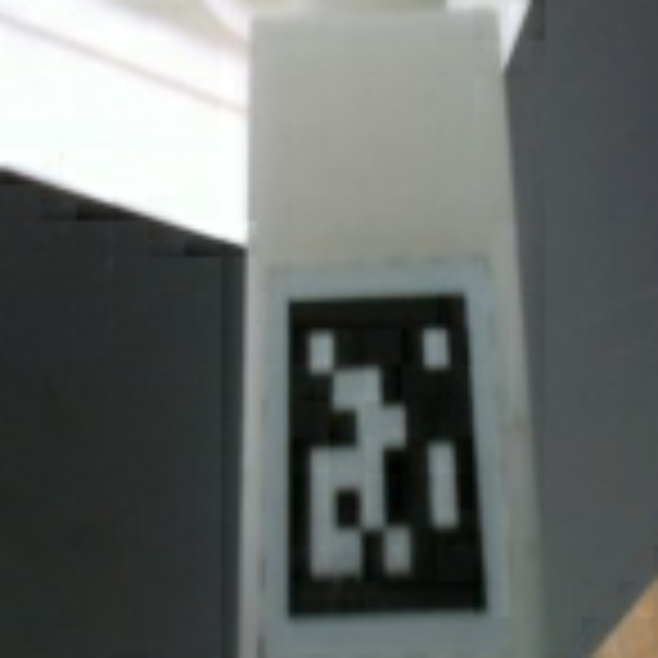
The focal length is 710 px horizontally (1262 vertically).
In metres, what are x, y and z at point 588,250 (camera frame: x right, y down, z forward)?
(0.071, -0.012, 0.196)

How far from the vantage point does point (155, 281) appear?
0.197 metres

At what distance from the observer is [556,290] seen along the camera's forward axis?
204 mm

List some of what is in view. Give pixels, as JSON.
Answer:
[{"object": "black-and-white tag", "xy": [389, 470]}]

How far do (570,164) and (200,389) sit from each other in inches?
4.48

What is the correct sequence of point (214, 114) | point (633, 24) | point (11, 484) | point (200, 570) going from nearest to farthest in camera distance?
point (214, 114) < point (633, 24) < point (11, 484) < point (200, 570)

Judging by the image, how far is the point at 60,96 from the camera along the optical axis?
129 mm

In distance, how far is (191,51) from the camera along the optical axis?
0.125 m

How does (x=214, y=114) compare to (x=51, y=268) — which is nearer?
(x=214, y=114)

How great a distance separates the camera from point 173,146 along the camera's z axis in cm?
13.5

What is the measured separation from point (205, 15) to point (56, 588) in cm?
19.2

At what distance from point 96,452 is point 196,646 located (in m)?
0.087

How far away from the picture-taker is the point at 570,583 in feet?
0.929

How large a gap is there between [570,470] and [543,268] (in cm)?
6.5

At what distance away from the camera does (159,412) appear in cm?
22.5

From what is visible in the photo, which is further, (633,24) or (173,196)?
(633,24)

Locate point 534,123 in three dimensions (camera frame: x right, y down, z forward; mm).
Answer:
(50, -28, 175)

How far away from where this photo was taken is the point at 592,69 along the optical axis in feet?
0.553
